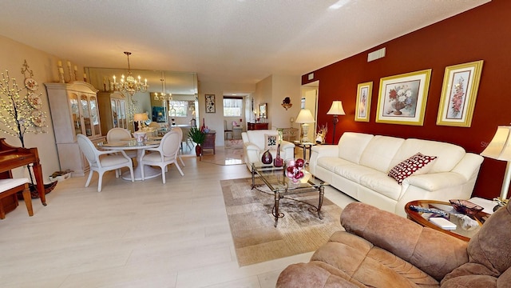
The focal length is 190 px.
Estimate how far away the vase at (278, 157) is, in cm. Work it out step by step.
Opposite edges: (278, 143), (278, 167)
Physical size across the view ≈ 35.2 cm
Size in the image = 167 - 143 = 24 px
Depth = focal length · physical size / size in the image = 190 · 35.2 / 24 = 278.7 cm
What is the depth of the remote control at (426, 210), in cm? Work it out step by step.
Opposite edges: (409, 207), (447, 214)
Physical size across the view ≈ 33.0 cm
Size in the image = √((447 - 409)² + (214 - 207)²) = 39 px
Depth = focal length · physical size / size in the image = 190 · 33.0 / 39 = 160.8 cm
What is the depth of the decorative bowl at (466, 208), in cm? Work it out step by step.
Opposite edges: (449, 200), (482, 210)
Physical size across the view ≈ 29.1 cm
Size in the image = √((482 - 449)² + (210 - 200)²) = 34 px
Depth = focal length · physical size / size in the image = 190 · 29.1 / 34 = 162.6 cm
